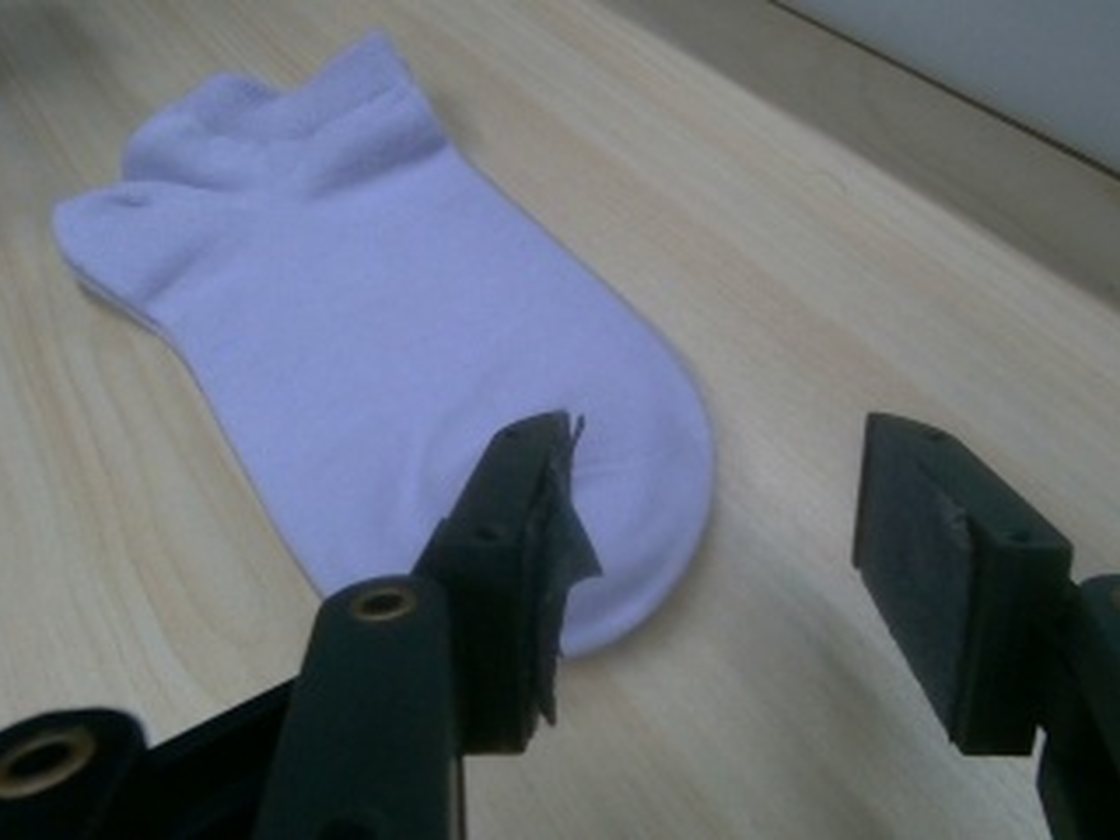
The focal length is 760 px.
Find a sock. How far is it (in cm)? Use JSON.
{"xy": [383, 320], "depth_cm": 17.9}
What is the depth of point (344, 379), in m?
0.171
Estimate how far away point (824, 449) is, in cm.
14.8
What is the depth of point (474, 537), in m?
0.073
